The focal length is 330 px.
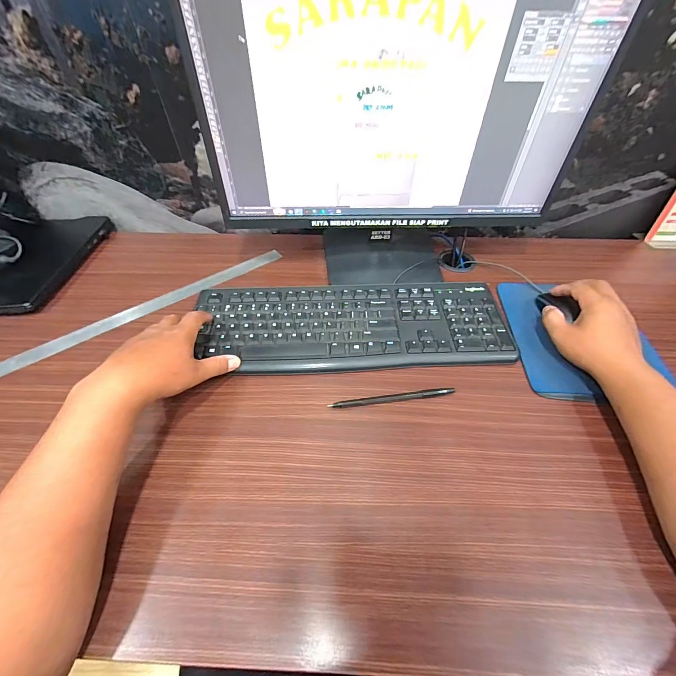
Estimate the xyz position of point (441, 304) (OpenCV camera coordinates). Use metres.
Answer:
(0.150, -0.049, 0.471)

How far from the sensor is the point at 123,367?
0.976 ft

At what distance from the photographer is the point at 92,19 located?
0.43 metres

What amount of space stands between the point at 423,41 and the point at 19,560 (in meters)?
0.58

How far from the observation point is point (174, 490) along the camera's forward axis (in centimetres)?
32.2

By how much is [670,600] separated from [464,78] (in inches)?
21.40

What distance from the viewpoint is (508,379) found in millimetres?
406

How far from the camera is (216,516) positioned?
12.16 inches

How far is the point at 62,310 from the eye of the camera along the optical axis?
1.690ft

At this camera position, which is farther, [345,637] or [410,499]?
[410,499]

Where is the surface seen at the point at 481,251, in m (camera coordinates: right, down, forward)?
(0.272, -0.164, 0.616)

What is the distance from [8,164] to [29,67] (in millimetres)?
192

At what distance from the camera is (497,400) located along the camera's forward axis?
15.26 inches

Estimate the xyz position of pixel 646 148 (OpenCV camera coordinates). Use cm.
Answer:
(50.3, -30.8, 53.0)

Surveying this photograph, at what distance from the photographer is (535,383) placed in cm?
40.2

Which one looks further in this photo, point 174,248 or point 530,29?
point 174,248

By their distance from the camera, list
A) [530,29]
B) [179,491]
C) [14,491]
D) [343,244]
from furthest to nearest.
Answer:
[343,244] > [530,29] > [179,491] > [14,491]

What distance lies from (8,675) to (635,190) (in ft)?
3.11

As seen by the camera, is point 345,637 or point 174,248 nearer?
point 345,637

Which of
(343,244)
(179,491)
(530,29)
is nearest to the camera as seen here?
(179,491)

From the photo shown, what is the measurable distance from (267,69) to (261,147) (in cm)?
8.4

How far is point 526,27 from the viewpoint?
13.95 inches
